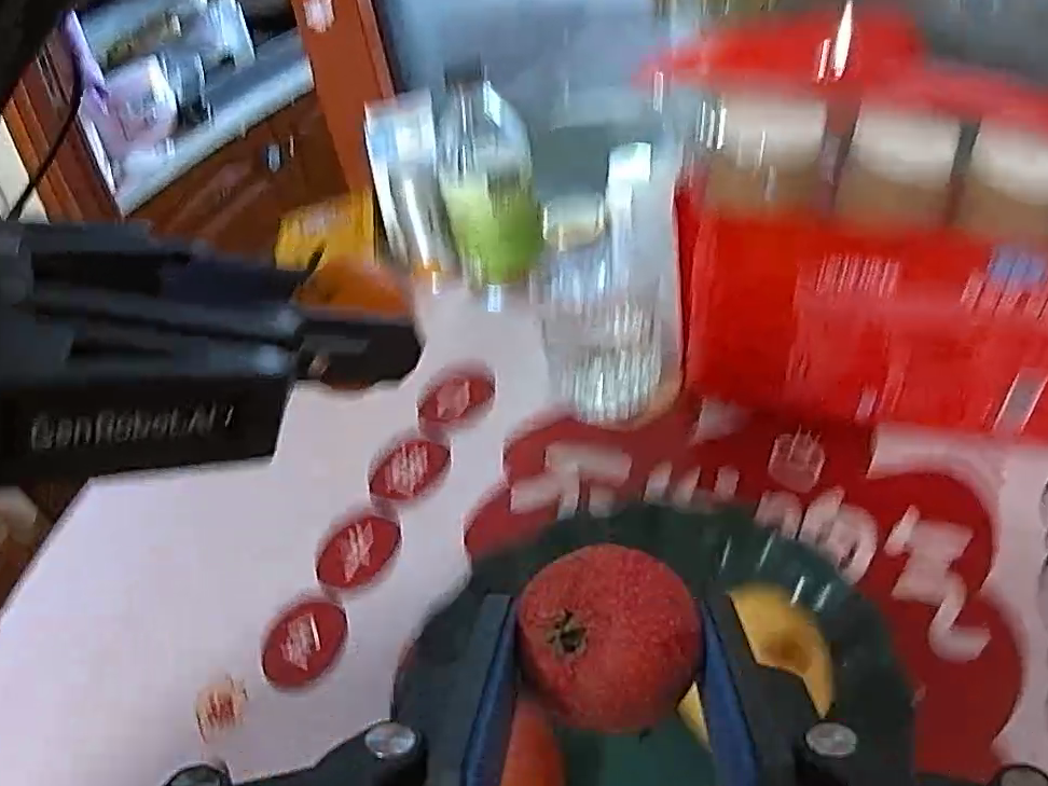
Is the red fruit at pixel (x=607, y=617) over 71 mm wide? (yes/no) No.
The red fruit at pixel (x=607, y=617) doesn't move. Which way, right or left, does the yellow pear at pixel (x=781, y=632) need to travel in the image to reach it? left
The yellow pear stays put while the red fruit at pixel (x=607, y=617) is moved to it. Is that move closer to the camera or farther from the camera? farther
